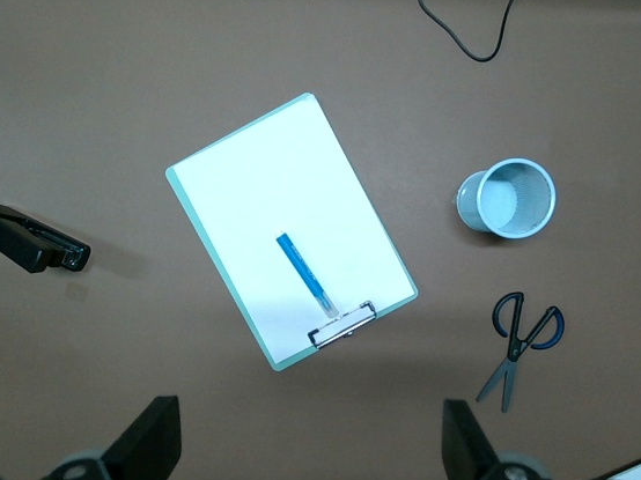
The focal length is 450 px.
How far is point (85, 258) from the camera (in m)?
0.59
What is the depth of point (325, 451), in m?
0.61
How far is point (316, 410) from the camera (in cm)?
60.7
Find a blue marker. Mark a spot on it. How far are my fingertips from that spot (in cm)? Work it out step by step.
Where the fingertips would meet: at (315, 411), depth ≈ 16.4 cm
Blue marker: at (285, 241), depth ≈ 58.8 cm
Ahead = object depth - fingertip depth = 58.8 - 16.4 = 42.4 cm
Right of the fingertips ≈ -6.8 cm
Down from the fingertips ≈ -6.9 cm
Total distance = √(ahead² + right² + down²) = √(42.4² + (-6.8)² + (-6.9)²) = 43.5 cm
